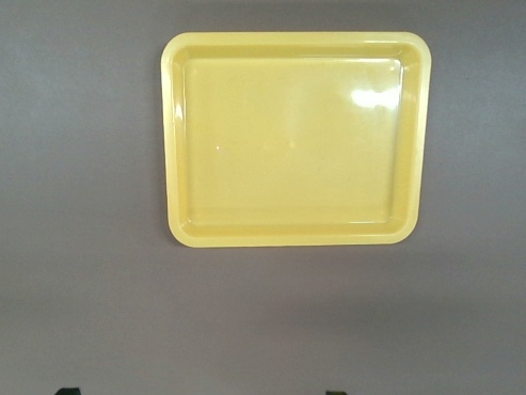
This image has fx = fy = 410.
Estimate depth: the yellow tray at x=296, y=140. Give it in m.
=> 0.550
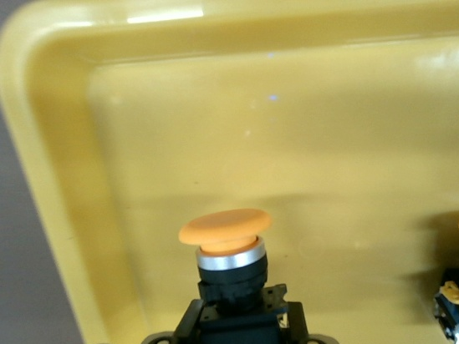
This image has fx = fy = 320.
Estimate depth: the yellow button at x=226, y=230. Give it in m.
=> 0.130
